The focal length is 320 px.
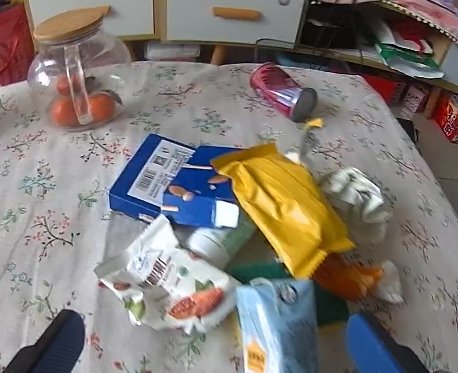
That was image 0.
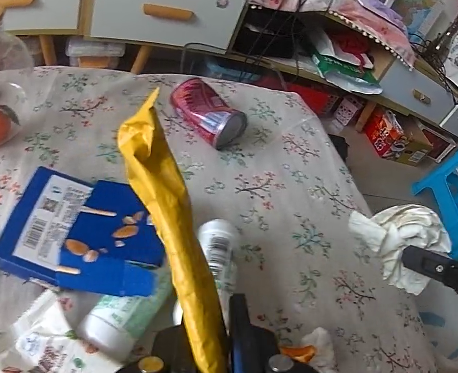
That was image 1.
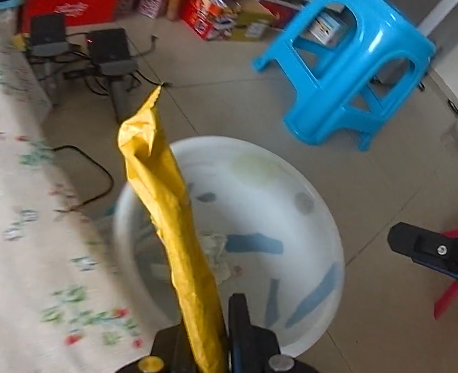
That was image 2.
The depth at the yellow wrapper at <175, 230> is 80 mm.
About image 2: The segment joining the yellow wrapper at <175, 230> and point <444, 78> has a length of 3724 mm.
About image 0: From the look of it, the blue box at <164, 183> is 277 mm from the camera.
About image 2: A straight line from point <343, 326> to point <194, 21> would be 997 mm long.
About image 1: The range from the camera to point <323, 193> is 369 mm.
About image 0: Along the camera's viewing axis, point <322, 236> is 203 mm out.
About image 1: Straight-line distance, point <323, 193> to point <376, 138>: 969 mm.
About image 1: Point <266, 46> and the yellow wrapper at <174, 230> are 851 mm apart.
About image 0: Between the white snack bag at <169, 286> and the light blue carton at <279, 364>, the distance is 113 mm.
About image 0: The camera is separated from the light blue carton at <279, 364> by 142 mm.
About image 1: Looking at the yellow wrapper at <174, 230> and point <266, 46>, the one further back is point <266, 46>.
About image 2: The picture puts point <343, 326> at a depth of 599 mm.
